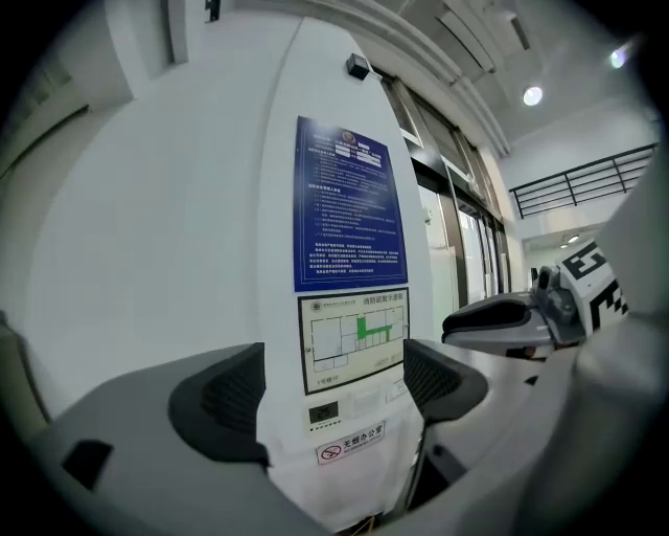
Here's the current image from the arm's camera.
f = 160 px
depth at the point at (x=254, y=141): 10.8 in.
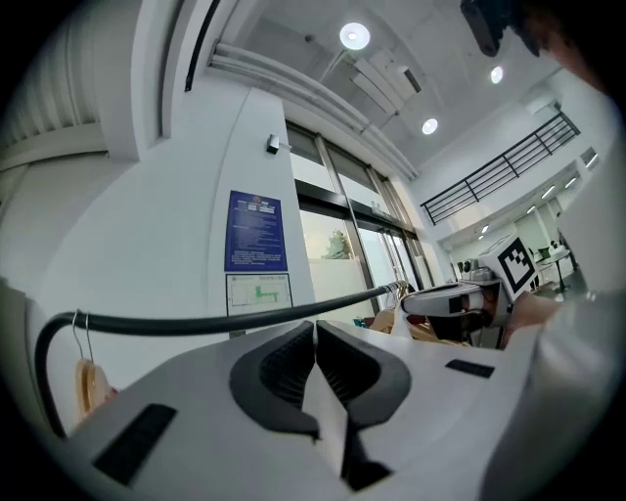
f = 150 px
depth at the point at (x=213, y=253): 22.1 in.
